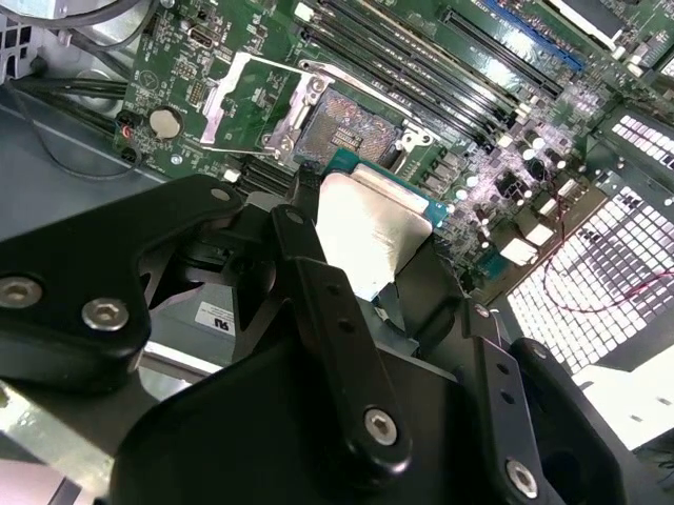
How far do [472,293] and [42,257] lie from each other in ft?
1.032

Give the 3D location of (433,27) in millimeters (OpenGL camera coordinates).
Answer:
(58, 133, -247)

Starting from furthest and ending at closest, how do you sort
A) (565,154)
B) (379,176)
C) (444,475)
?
(565,154) → (379,176) → (444,475)

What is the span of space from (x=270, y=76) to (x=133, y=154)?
11.4cm

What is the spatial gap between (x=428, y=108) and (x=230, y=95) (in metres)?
0.131

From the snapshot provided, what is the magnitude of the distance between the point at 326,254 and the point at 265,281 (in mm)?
52

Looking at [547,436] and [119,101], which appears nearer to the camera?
[547,436]

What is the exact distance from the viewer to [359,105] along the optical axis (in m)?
0.273

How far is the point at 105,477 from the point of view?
5.5cm

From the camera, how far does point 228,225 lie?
0.102 meters

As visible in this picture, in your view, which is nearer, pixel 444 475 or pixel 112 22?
pixel 444 475

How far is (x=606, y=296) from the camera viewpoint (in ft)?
0.805

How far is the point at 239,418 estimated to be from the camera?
61mm

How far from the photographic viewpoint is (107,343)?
0.057 metres

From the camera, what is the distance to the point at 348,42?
0.252 metres

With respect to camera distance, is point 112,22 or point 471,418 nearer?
point 471,418

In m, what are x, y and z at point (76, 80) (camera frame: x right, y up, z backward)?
(-0.174, 0.114, -0.277)

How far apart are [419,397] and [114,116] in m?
0.311

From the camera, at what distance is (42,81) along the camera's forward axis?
0.274 metres

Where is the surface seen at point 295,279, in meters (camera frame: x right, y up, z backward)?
(-0.008, -0.006, -0.086)

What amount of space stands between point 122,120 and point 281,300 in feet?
0.787

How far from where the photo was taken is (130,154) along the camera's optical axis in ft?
0.967

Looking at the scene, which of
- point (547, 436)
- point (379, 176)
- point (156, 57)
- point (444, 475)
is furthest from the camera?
point (156, 57)
